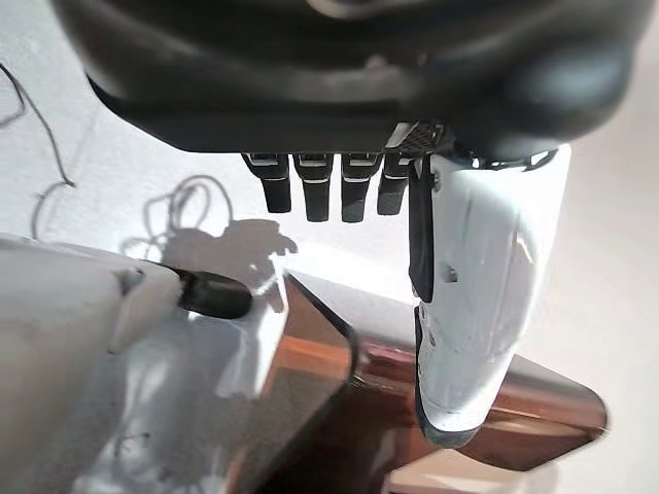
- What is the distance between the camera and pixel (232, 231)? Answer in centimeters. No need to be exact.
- 55 cm
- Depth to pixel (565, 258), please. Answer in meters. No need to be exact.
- 0.81 m
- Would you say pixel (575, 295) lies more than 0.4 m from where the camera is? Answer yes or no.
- Yes
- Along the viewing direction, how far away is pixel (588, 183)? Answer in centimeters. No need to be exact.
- 87 cm
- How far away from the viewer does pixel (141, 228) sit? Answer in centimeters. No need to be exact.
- 51 cm
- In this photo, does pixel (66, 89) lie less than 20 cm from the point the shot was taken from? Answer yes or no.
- No
